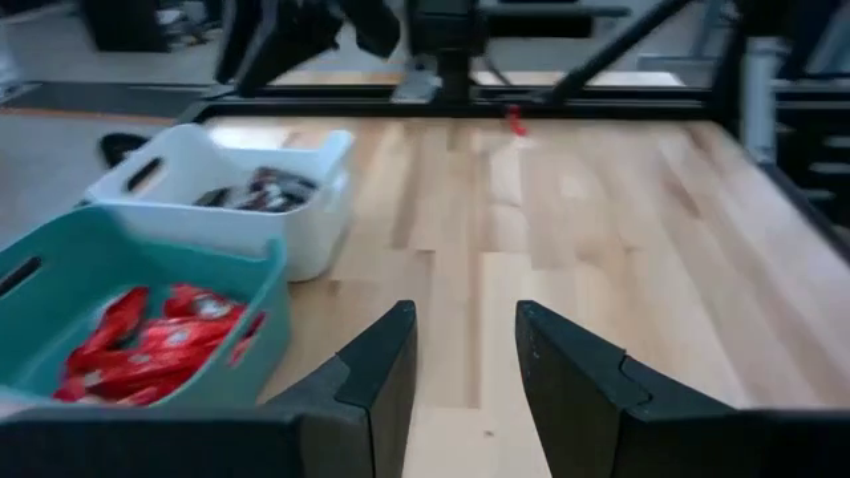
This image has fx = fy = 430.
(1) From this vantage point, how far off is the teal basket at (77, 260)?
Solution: 338mm.
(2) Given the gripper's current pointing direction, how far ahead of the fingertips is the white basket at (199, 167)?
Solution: 354mm.
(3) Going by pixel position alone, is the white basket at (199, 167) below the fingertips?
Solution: No.
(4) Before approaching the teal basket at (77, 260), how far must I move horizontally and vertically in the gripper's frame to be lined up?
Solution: Left by 289mm / down by 73mm.
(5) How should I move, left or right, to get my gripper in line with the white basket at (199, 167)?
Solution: Left.
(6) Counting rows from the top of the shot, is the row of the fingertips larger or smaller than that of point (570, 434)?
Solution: Smaller.
